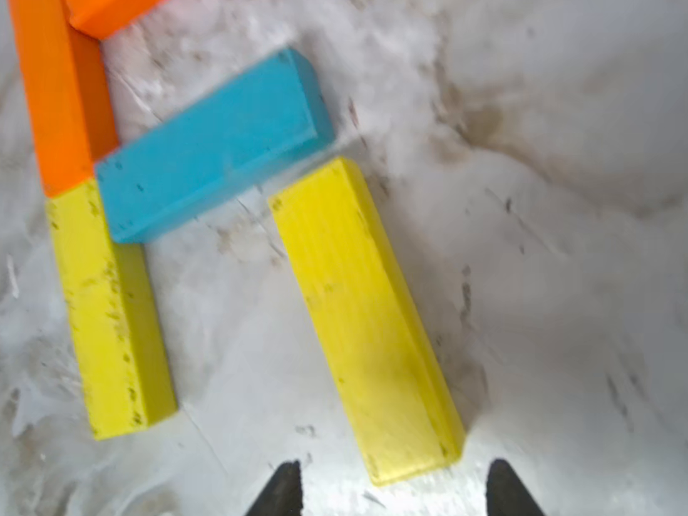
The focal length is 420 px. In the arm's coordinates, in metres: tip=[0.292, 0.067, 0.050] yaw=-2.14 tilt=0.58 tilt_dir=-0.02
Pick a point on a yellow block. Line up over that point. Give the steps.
Yellow block: at (405, 421)
Going straight down, the gripper lands at: (426, 439)
Offset right in the picture ≈ -0.006 m
Offset up in the picture ≈ 0.004 m
Picture right, in the arm's axes = (cos(yaw), sin(yaw)) = (cos(-2.14), sin(-2.14)) = (-0.539, -0.842)
Picture up, in the arm's axes = (-sin(yaw), cos(yaw)) = (0.842, -0.539)
Move = offset right × picture right + offset up × picture up = -0.006 × (-0.539, -0.842) + 0.004 × (0.842, -0.539) = (0.007, 0.003) m
Target = tip + move = (0.292, 0.067) + (0.007, 0.003) = (0.299, 0.070) m
Distance to move = √(0.007² + 0.003²) = 0.008 m
Lined up to begin with (within 0.02 m)? 0.008 < 0.02, so yes
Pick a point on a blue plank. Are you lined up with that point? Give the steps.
Blue plank: at (259, 126)
Going straight down, the gripper lands at: (426, 439)
Offset right in the picture ≈ -0.054 m
Offset up in the picture ≈ 0.086 m
Picture right, in the arm's axes = (cos(yaw), sin(yaw)) = (cos(-2.14), sin(-2.14)) = (-0.539, -0.842)
Picture up, in the arm's axes = (-sin(yaw), cos(yaw)) = (0.842, -0.539)
Move = offset right × picture right + offset up × picture up = -0.054 × (-0.539, -0.842) + 0.086 × (0.842, -0.539) = (0.102, -0.001) m
Target = tip + move = (0.292, 0.067) + (0.102, -0.001) = (0.394, 0.066) m
Distance to move = √(0.102² + (-0.001)²) = 0.102 m
Lined up (within 0.02 m)? 0.102 ≥ 0.02, so no
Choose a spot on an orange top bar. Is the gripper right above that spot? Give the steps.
Orange top bar: at (62, 69)
Going straight down, the gripper lands at: (426, 439)
Offset right in the picture ≈ -0.142 m
Offset up in the picture ≈ 0.114 m
Picture right, in the arm's axes = (cos(yaw), sin(yaw)) = (cos(-2.14), sin(-2.14)) = (-0.539, -0.842)
Picture up, in the arm's axes = (-sin(yaw), cos(yaw)) = (0.842, -0.539)
Move = offset right × picture right + offset up × picture up = -0.142 × (-0.539, -0.842) + 0.114 × (0.842, -0.539) = (0.173, 0.058) m
Target = tip + move = (0.292, 0.067) + (0.173, 0.058) = (0.465, 0.125) m
Distance to move = √(0.173² + 0.058²) = 0.182 m
Lined up (within 0.02 m)? 0.182 ≥ 0.02, so no
